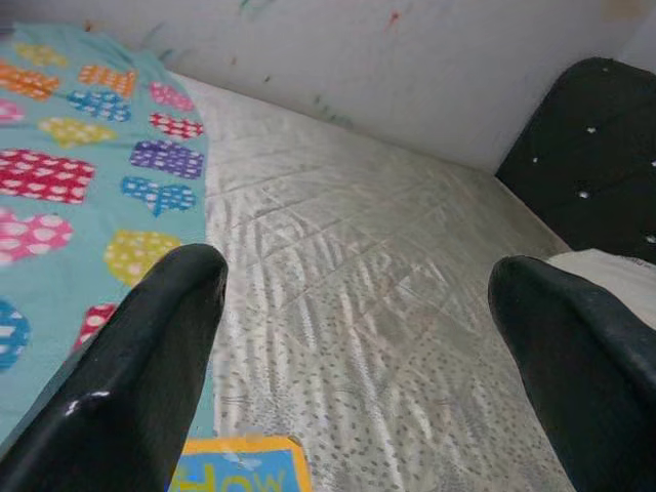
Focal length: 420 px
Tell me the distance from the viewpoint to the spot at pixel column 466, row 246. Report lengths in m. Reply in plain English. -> 1.098 m, roughly.
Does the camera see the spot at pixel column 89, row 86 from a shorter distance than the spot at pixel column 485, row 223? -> Yes.
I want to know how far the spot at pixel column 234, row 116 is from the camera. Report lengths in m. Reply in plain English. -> It's 1.178 m away.
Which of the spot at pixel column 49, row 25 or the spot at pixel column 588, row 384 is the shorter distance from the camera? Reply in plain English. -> The spot at pixel column 588, row 384, by the look of it.
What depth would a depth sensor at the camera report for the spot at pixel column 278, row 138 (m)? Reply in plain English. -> I'd say 1.178 m.
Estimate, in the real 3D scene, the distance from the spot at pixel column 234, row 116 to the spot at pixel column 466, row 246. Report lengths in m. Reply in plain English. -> Close to 0.737 m.
